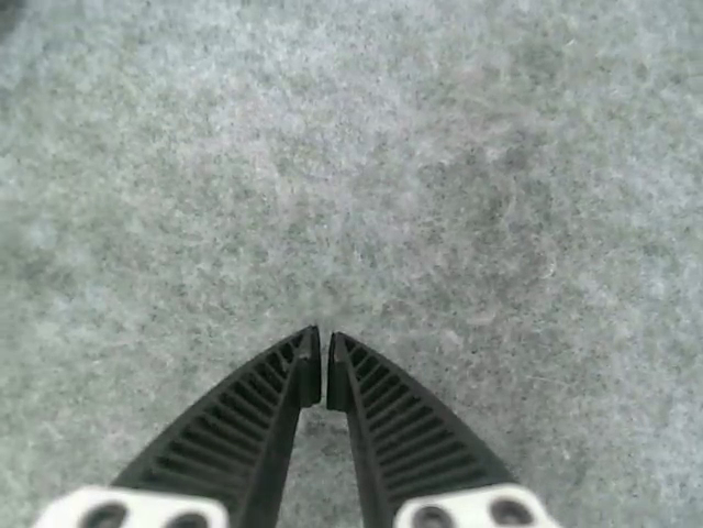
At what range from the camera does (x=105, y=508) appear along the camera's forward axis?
0.230 ft

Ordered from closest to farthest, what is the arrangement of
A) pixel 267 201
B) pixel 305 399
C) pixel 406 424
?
pixel 406 424 → pixel 305 399 → pixel 267 201

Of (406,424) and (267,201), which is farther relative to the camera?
(267,201)

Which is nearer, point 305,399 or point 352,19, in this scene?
point 305,399

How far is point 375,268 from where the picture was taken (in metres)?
0.140

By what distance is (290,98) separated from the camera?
0.143 meters

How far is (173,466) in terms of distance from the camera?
8.3 cm

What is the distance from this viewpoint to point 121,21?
14.0 cm

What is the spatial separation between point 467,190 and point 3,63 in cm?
13.4

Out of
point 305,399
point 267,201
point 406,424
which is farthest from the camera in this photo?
point 267,201

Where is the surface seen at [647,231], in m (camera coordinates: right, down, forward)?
(0.085, -0.010, 0.149)

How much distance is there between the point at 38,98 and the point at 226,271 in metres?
0.070

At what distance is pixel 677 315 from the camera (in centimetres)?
14.8

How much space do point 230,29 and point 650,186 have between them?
0.133 m

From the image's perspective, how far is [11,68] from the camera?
13.6cm

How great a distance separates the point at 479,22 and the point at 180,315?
0.121 metres

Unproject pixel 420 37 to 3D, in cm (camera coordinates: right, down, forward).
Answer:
(1.7, -6.7, 14.7)

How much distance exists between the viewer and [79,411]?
0.130 m

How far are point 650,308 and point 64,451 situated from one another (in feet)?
0.549

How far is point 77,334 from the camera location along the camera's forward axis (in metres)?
0.131

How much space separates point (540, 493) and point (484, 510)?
7.9 cm

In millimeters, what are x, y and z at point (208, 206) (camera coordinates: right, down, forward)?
(-43, -16, 138)

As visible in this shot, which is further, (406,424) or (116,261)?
(116,261)
